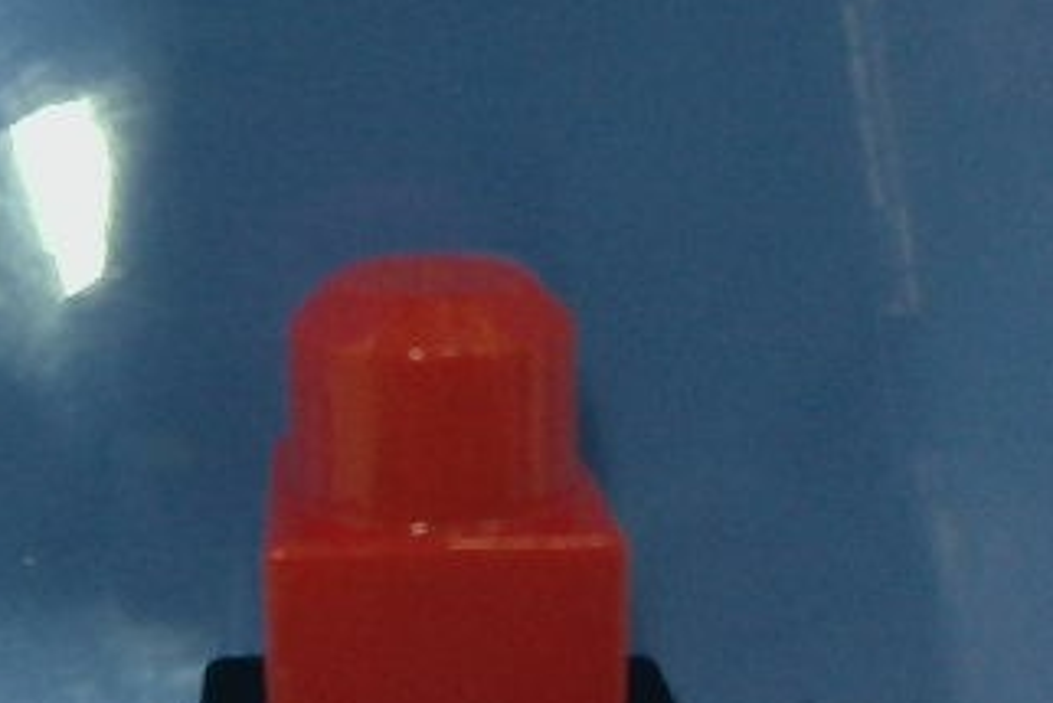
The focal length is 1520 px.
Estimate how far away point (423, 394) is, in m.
0.131
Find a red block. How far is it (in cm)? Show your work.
Position in the image: (446, 544)
Endpoints: (269, 609), (626, 609)
Size in pixels = 626 - 269 = 357 px
Real size: about 3.0 cm
Depth = focal length * real size / size in pixels = 1520 * 3.0 / 357 = 12.8 cm
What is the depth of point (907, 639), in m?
0.170
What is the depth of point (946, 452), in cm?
16.6
